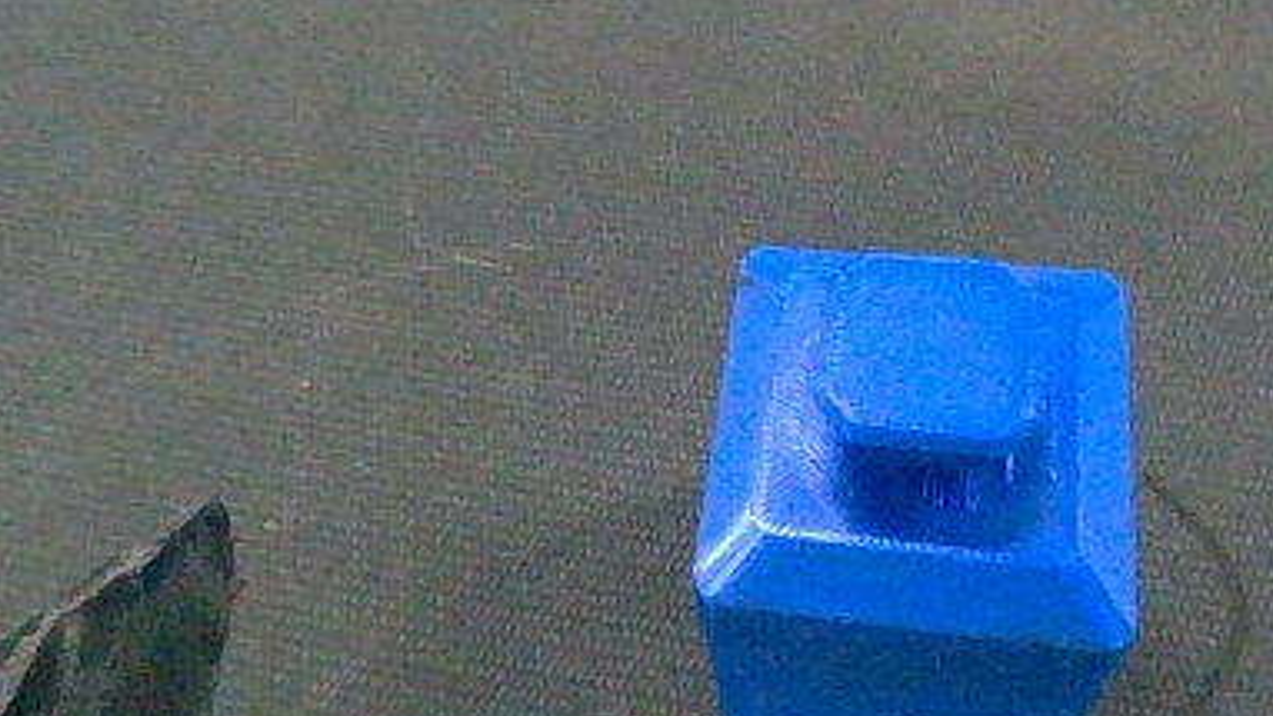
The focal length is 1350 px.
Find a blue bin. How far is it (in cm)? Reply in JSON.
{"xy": [921, 541], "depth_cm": 13.6}
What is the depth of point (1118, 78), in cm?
26.3
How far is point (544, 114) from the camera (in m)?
0.27
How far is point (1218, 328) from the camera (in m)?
0.23
